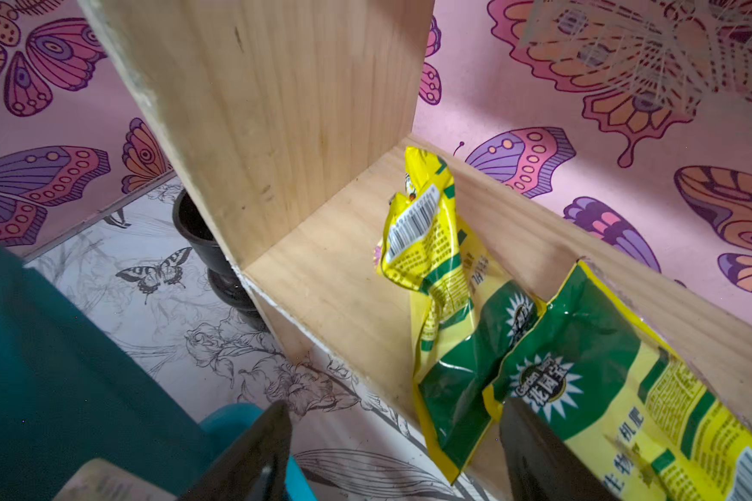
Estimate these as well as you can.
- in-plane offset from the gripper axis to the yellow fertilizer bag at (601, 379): 102 millimeters right and 31 millimeters down
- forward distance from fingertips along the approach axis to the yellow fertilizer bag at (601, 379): 42 millimeters
